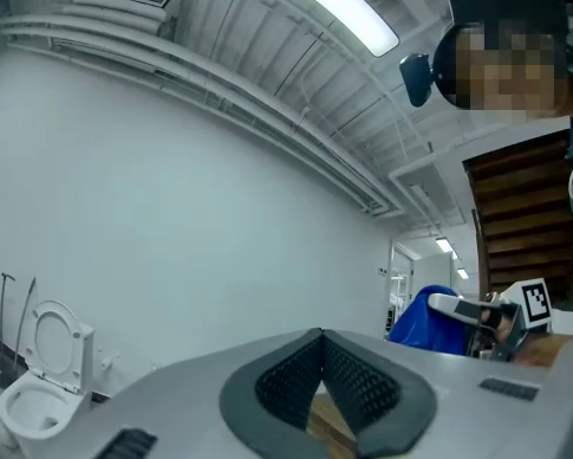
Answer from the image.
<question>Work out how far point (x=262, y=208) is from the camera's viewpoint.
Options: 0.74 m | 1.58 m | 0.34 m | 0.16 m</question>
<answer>1.58 m</answer>
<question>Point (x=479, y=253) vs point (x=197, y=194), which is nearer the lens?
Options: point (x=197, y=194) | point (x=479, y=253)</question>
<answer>point (x=197, y=194)</answer>
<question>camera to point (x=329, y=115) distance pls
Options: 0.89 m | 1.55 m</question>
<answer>1.55 m</answer>
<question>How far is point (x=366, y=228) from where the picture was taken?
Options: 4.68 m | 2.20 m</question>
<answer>2.20 m</answer>
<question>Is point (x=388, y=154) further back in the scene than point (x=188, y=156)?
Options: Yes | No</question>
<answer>Yes</answer>
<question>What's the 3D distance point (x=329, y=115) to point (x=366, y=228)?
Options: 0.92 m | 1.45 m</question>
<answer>1.45 m</answer>
